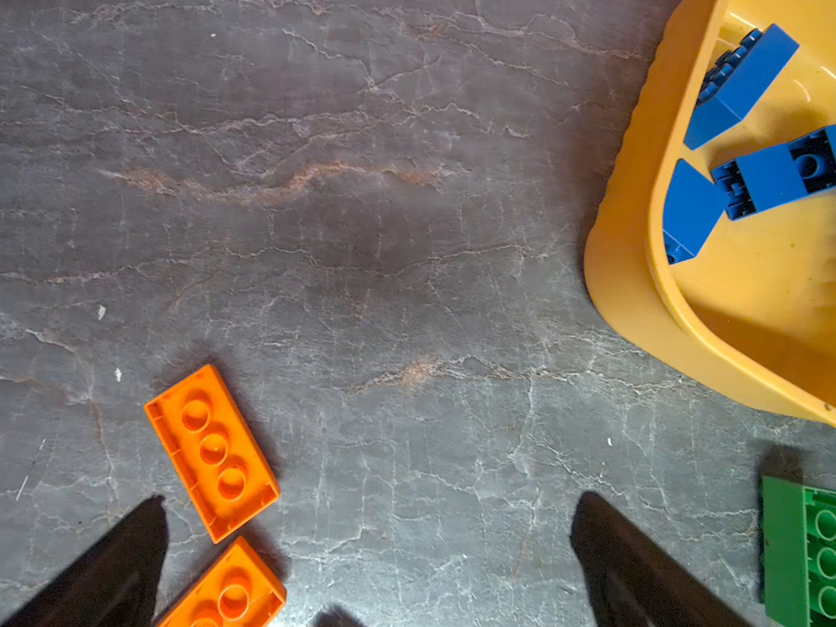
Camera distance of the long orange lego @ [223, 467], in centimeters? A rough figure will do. Approx. 19 cm.
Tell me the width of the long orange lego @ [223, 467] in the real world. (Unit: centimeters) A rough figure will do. Approx. 4 cm.
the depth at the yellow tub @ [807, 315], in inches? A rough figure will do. Approx. 9 in.
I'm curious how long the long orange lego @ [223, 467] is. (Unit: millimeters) Approx. 65 mm.
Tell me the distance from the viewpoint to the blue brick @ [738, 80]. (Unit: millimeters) Approx. 223 mm.
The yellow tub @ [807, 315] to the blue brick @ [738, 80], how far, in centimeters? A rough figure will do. Approx. 13 cm.
